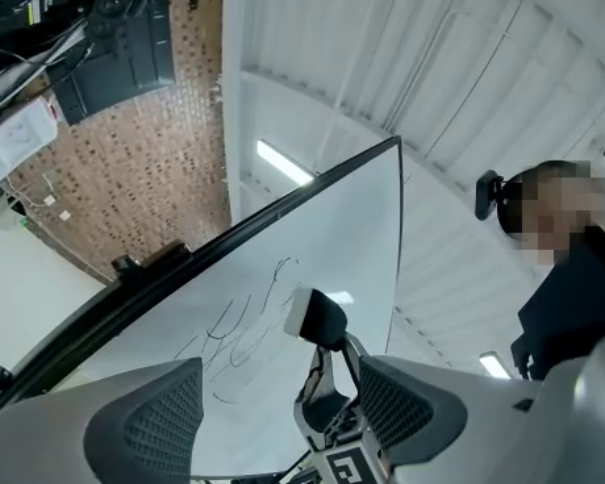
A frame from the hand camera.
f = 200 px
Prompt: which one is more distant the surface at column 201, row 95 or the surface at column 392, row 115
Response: The surface at column 201, row 95

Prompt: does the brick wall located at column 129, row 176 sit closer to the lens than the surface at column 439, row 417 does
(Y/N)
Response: N

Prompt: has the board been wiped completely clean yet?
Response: No, there are still dark marker strokes on it.

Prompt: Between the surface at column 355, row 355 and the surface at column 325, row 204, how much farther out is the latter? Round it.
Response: 0.09 meters

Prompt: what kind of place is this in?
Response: It's an indoor workspace with a brick wall and a white ribbed ceiling with strip lights.

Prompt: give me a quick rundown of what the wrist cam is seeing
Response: The view is tilted, with a whiteboard carrying dark scribbles in the middle and an eraser-like block with a dark face and a pale face in front of it. Two gripper fingers with dark textured pads come in from the bottom, and a person in dark clothing with something strapped to their head is on the right. Brickwork and some dark equipment show at the upper left, with a white ribbed ceiling and lights above.

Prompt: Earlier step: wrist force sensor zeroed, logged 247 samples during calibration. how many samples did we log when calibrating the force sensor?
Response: We logged 247 samples during the calibration.

